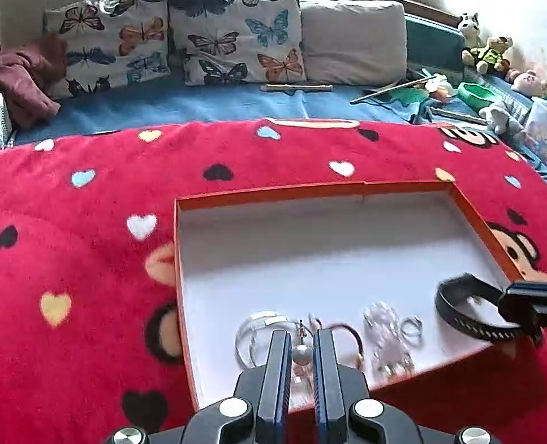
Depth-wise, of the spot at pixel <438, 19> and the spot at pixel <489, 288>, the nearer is the spot at pixel <489, 288>.
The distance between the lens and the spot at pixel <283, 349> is 0.10m.
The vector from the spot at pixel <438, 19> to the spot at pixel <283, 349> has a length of 2.45m.
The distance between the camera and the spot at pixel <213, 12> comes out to 1.31m.
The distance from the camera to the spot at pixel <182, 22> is 1.32m.
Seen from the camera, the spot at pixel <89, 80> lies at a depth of 1.24m.
